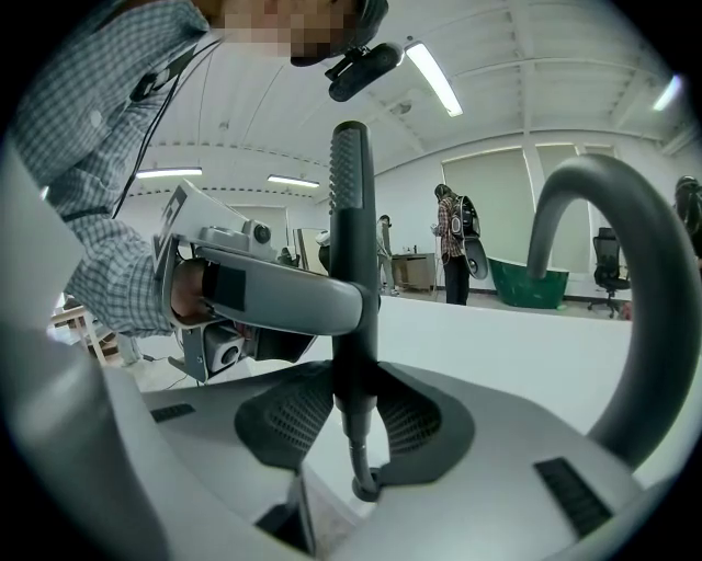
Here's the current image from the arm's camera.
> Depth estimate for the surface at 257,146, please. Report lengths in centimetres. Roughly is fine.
Around 241 centimetres.
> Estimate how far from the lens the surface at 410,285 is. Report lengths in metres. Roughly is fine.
About 3.61 metres.
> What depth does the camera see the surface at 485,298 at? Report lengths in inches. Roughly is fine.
Its depth is about 97 inches.
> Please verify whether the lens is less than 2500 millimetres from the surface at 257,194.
No
